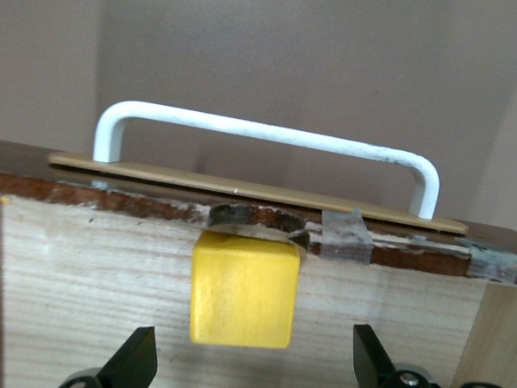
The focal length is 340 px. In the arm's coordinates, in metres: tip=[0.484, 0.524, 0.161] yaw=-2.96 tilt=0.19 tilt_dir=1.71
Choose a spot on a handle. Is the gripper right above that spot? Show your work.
Handle: pixel (268, 134)
Where the gripper would land: (255, 331)
Gap right in the picture ~ 0.008 m
Gap up in the picture ~ 0.093 m
Picture right, in the arm's axes = (cos(yaw), sin(yaw)) = (cos(-2.96), sin(-2.96)) = (-0.984, -0.181)
Picture up, in the arm's axes = (-sin(yaw), cos(yaw)) = (0.181, -0.984)
Move = gap right * picture right + gap up * picture up = 0.008 * (-0.984, -0.181) + 0.093 * (0.181, -0.984) = (0.009, -0.093) m
Target = tip + move = (0.484, 0.524) + (0.009, -0.093) = (0.493, 0.431) m
Length of the move = sqrt(0.009**2 + (-0.093)**2) = 0.093 m
Lined up (within 0.02 m)? 0.093 >= 0.02, so no
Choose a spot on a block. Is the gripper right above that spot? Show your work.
Block: pixel (244, 289)
Where the gripper would land: (255, 331)
Gap right in the picture ~ -0.004 m
Gap up in the picture ~ 0.027 m
Picture right, in the arm's axes = (cos(yaw), sin(yaw)) = (cos(-2.96), sin(-2.96)) = (-0.984, -0.181)
Picture up, in the arm's axes = (-sin(yaw), cos(yaw)) = (0.181, -0.984)
Move = gap right * picture right + gap up * picture up = -0.004 * (-0.984, -0.181) + 0.027 * (0.181, -0.984) = (0.009, -0.026) m
Target = tip + move = (0.484, 0.524) + (0.009, -0.026) = (0.493, 0.498) m
Length of the move = sqrt(0.009**2 + (-0.026)**2) = 0.028 m
Lined up (within 0.02 m)? 0.028 >= 0.02, so no
